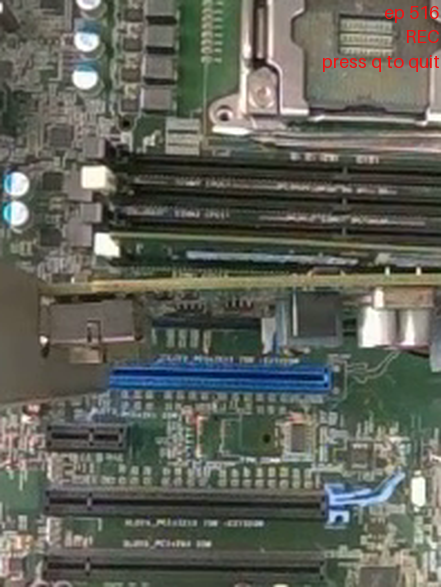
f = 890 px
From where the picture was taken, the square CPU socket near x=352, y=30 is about 11.9 inches away.
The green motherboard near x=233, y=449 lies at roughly 11.3 inches from the camera.
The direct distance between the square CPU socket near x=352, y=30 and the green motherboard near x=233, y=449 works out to 5.7 inches.
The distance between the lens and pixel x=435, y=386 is 11.3 inches.
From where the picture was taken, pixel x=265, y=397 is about 11.3 inches away.
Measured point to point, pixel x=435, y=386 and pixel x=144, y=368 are 3.8 inches apart.
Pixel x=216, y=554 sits 11.0 inches from the camera.
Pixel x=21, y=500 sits 11.3 inches from the camera.
